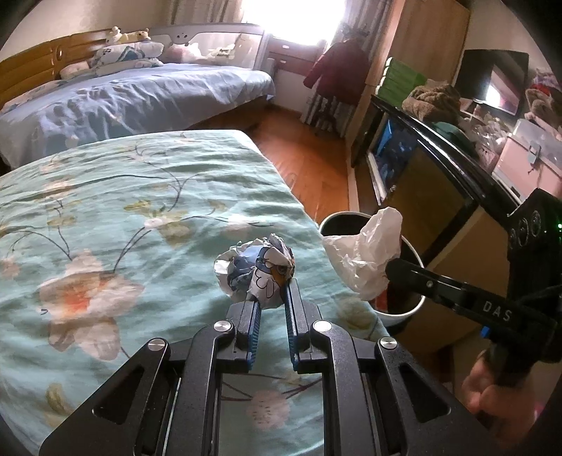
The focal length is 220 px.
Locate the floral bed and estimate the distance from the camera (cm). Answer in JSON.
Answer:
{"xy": [116, 218], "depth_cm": 19.0}

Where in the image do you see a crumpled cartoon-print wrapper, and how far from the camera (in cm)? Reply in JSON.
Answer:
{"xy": [256, 272], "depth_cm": 10.9}

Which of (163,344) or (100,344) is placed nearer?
(163,344)

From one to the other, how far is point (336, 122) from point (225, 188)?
7.834 feet

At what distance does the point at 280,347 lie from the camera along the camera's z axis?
144 millimetres

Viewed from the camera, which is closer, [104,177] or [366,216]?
[104,177]

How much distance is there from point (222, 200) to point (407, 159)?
2.062 ft

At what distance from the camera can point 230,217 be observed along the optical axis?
0.227 m

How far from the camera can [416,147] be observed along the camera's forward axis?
525 millimetres

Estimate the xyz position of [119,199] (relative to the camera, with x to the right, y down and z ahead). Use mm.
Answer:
(-178, -37, 210)

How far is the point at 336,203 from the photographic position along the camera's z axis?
1212mm

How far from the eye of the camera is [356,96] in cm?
168.9

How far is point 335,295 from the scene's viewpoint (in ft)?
0.622

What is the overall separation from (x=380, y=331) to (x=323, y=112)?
2.462m

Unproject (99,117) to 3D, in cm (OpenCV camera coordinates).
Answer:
(-42.7, -28.4, 35.9)

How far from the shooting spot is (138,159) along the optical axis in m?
0.270

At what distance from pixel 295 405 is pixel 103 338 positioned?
147 mm

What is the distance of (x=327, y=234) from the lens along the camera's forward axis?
0.330 meters

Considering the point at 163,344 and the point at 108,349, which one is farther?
the point at 108,349
